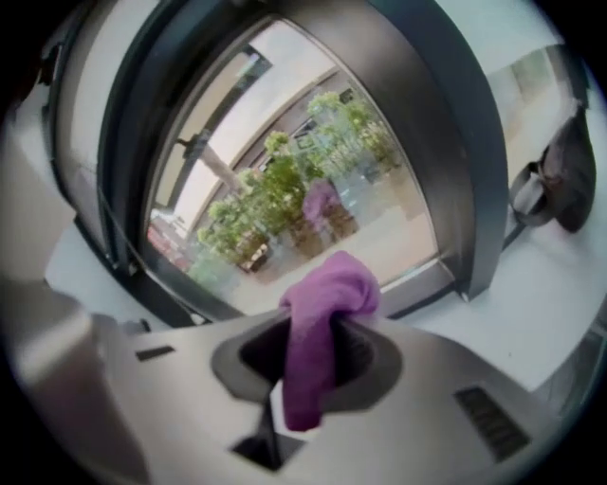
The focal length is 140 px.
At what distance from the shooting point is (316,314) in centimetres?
8.8

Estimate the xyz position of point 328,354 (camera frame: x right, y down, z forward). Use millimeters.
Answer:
(16, 79, 82)

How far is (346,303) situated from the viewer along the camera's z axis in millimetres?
91

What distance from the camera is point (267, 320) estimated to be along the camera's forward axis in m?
0.079

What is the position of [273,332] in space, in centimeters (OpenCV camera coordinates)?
(-1.9, 5.5, 7.6)

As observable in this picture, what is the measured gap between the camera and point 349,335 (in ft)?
0.253

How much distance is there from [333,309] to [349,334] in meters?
0.020

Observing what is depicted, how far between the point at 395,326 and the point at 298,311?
0.061 meters

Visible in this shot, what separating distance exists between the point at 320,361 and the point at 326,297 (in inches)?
1.77

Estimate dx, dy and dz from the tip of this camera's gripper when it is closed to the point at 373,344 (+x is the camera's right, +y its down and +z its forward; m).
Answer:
(0.039, -0.003, -0.050)

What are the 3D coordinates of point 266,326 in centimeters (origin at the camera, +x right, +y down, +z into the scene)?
(-2.3, 5.0, 7.3)

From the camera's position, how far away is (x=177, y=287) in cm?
48.2

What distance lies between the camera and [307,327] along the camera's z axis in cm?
8.6

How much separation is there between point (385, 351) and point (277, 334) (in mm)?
62

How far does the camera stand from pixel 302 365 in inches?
3.09

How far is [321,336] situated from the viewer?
85 mm

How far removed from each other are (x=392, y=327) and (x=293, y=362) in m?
0.068

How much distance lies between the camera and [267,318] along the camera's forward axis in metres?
0.081
